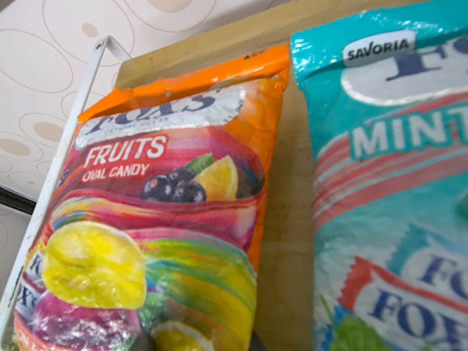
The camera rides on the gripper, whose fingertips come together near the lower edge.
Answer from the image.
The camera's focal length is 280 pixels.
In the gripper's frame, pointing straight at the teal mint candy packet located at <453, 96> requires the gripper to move up.
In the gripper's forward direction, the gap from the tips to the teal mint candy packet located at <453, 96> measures 0.7 in.
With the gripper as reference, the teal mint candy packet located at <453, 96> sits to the right.
